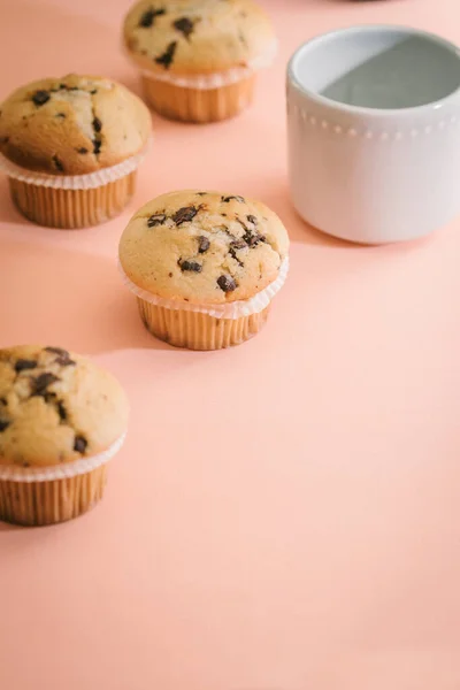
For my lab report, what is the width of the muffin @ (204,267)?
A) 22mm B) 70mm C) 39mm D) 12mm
B) 70mm
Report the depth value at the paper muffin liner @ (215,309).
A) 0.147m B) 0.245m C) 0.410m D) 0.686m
D) 0.686m
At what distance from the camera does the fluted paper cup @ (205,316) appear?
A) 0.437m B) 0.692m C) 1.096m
B) 0.692m
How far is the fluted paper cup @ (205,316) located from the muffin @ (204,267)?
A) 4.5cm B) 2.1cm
B) 2.1cm
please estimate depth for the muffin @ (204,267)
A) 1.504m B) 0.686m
B) 0.686m
